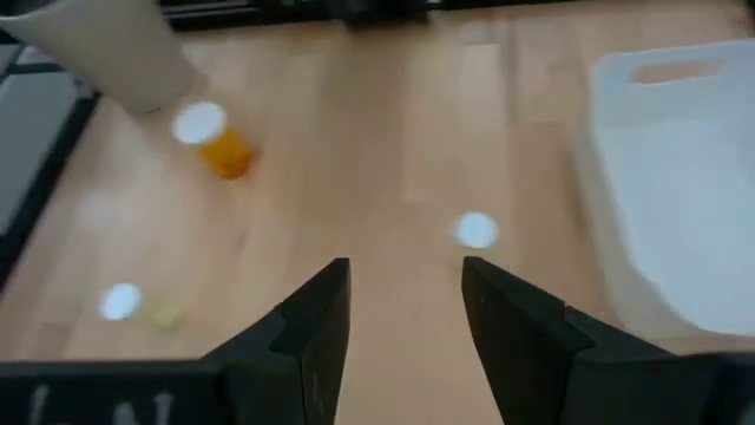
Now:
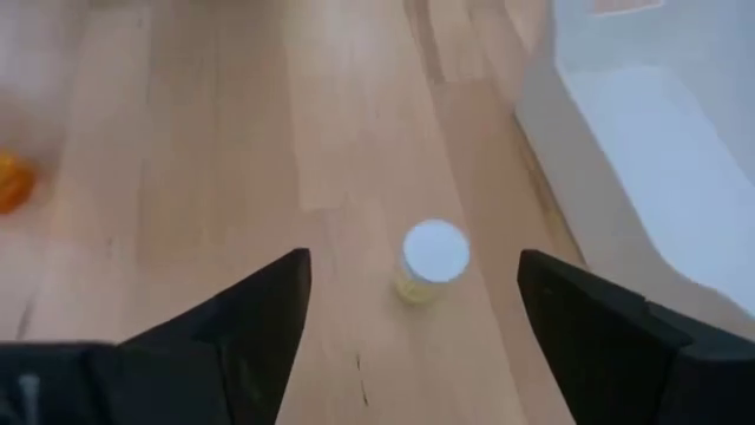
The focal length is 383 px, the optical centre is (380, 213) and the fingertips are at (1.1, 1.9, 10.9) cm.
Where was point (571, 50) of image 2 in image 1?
[610, 111]
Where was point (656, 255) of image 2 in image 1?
[632, 263]
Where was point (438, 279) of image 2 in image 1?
[473, 246]
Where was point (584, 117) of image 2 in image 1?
[602, 163]
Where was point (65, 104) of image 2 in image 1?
[270, 113]
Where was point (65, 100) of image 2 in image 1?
[270, 111]
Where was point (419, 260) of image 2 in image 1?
[464, 235]
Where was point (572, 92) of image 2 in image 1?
[598, 143]
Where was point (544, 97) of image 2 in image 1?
[585, 144]
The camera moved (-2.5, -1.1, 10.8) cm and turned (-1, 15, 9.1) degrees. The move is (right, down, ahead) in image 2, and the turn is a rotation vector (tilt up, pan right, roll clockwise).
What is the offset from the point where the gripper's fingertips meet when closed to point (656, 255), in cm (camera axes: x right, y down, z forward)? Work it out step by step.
In image 1: (632, 263)
Lens distortion: small
Corrected for the turn = (632, 263) rotated by (1, -15, -9.1) degrees = (511, 222)
Shift in x = 511 - 656 = -145 px
Pixels from centre = 511 - 380 = 131 px
Depth = (focal length · move right - pixels from centre · move ahead) / shift = (383 · (-2.5) - 131 · 10.8) / (-145) = (-957.5 - 1414.8) / (-145) = -2372.3 / (-145) = 16.4 cm
Right of the camera ≈ 12.0 cm
Down from the camera ≈ 1.8 cm
Offset = (right, down, depth) - fingertips = (12.0, 1.8, 16.4) - (1.1, 1.9, 10.9) = (10.9, -0.1, 5.5) cm
Between the fingers? no
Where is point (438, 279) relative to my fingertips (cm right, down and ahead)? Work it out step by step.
In image 1: (473, 246)
Lens distortion: small
Corrected for the turn = (473, 246) rotated by (1, -15, -9.1) degrees = (375, 232)
Shift in x = 375 - 438 = -63 px
Pixels from centre = 375 - 380 = -5 px
Depth = (focal length · move right - pixels from centre · move ahead) / shift = (383 · (-2.5) - (-5) · 10.8) / (-63) = (-957.5 - (-54)) / (-63) = -903.5 / (-63) = 14.3 cm
Right of the camera = (x - centre x) · depth / focal length = (438 - 380) · 14.3 / 383 = 2.2 cm
Down from the camera = (y - centre y) · depth / focal length = (279 - 213) · 14.3 / 383 = 2.5 cm
Offset = (right, down, depth) - fingertips = (2.2, 2.5, 14.3) - (1.1, 1.9, 10.9) = (1.1, 0.6, 3.4) cm
Between the fingers? no
